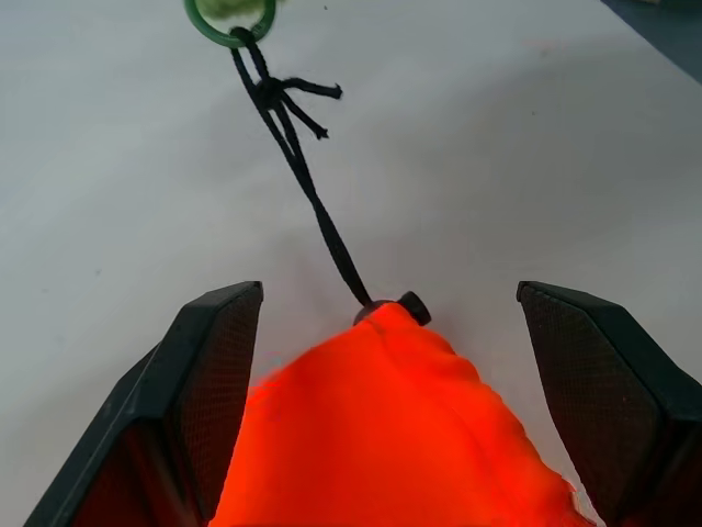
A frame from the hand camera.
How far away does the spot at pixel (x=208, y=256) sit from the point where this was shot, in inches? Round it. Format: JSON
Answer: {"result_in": 6}
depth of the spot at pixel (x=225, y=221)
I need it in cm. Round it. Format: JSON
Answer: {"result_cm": 16}
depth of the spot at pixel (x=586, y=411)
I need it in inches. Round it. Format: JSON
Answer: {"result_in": 3}
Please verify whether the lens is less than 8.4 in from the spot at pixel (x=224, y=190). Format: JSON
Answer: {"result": true}
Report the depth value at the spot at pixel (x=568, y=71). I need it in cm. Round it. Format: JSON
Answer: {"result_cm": 18}
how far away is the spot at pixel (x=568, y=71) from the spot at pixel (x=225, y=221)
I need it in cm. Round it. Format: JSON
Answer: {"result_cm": 15}
